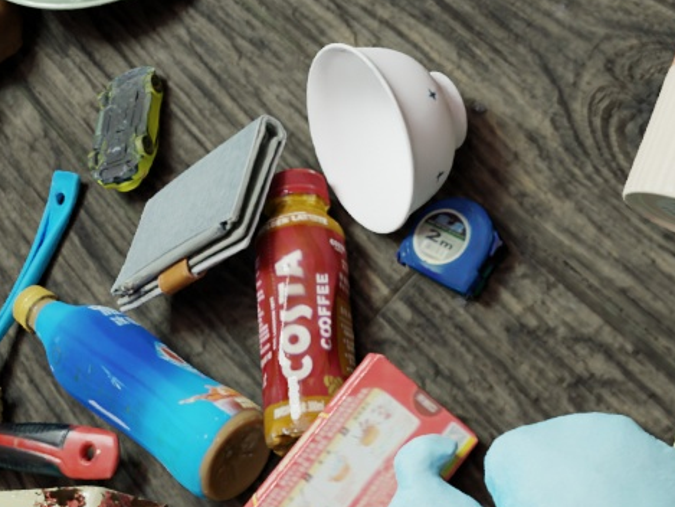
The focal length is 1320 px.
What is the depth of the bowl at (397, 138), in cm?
80.1
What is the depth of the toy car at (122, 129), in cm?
95.6
